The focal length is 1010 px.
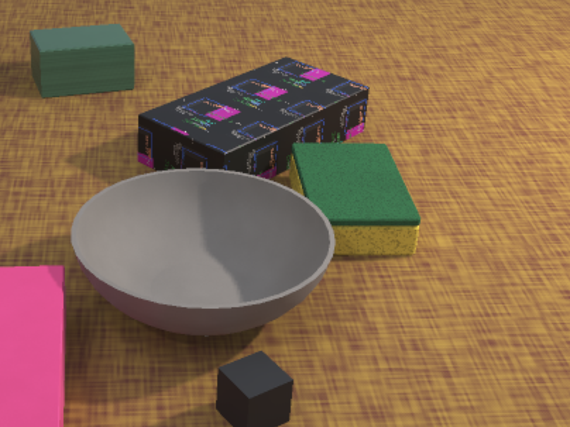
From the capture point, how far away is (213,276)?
2.038 feet

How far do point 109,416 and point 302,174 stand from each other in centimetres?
24.4

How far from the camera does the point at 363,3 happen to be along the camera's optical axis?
3.627 ft

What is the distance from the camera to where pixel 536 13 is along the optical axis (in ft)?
3.65

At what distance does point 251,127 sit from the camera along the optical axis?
0.72 meters

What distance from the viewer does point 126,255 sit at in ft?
2.04

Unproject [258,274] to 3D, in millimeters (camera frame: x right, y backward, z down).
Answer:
(-16, -626, 38)

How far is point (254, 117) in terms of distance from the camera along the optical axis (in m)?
0.74

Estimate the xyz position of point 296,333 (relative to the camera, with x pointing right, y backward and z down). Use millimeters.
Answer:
(7, -586, 69)

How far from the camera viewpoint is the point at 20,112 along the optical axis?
0.81 meters

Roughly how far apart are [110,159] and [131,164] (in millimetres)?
17

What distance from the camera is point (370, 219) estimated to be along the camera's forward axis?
64.8 cm

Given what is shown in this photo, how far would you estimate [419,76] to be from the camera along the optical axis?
0.93 meters

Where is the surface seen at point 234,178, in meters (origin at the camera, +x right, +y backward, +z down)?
(-0.032, -0.651, -0.023)
